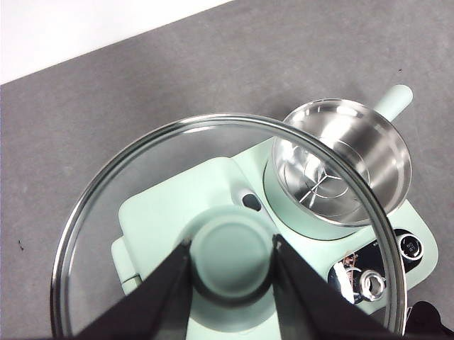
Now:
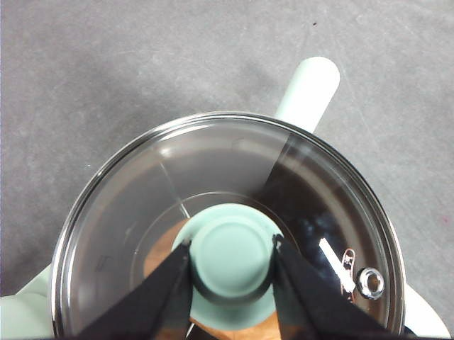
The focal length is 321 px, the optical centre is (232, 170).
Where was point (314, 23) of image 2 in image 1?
[400, 69]
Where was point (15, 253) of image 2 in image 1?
[201, 150]
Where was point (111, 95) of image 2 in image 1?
[266, 80]
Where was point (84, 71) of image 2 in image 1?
[253, 63]
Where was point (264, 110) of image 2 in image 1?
hidden
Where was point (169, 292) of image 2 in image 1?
on the gripper
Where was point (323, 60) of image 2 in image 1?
[406, 88]
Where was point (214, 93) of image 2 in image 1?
[327, 95]
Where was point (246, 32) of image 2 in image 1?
[354, 64]
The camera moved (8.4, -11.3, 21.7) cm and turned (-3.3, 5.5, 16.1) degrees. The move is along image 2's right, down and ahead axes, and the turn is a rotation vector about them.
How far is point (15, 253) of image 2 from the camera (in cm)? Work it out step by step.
Match in image 1: (201, 150)
Lens distortion: small
With the camera's turn undone = (201, 150) rotated by (3.3, -5.5, -16.1) degrees = (163, 145)
Parallax in x = 163 - 15 = 148 px
Pixels from centre = 163 - 232 = -69 px
Depth = (focal length * move right - pixels from centre * move ahead) / parallax = (321 * 8.4 - (-69) * 21.7) / 148 = (2696.4 - (-1497.3)) / 148 = 4193.7 / 148 = 28.3 cm
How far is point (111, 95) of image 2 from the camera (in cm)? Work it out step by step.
Match in image 1: (266, 80)
Lens distortion: small
With the camera's turn undone = (266, 80) rotated by (3.3, -5.5, -16.1) degrees = (207, 58)
Parallax in x = 207 - 111 = 96 px
Pixels from centre = 207 - 232 = -25 px
Depth = (focal length * move right - pixels from centre * move ahead) / parallax = (321 * 8.4 - (-25) * 21.7) / 96 = (2696.4 - (-542.5)) / 96 = 3238.9 / 96 = 33.7 cm
